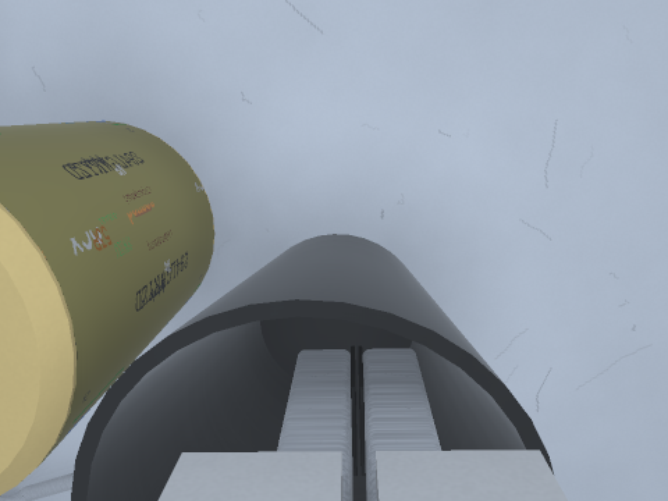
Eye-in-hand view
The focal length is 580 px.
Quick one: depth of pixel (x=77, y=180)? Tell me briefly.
That's 127 mm.
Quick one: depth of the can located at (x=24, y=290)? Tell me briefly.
That's 98 mm.
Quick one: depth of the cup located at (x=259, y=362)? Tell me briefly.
That's 203 mm.
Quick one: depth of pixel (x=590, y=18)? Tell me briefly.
That's 184 mm.
